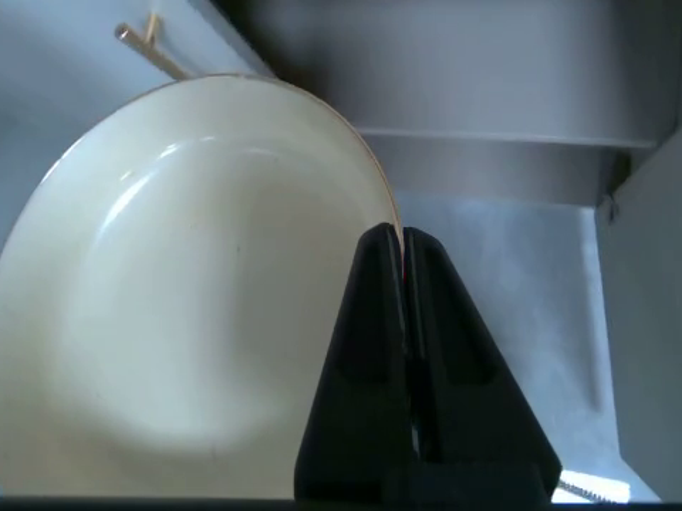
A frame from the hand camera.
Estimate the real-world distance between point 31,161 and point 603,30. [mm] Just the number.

733

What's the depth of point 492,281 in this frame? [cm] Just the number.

85

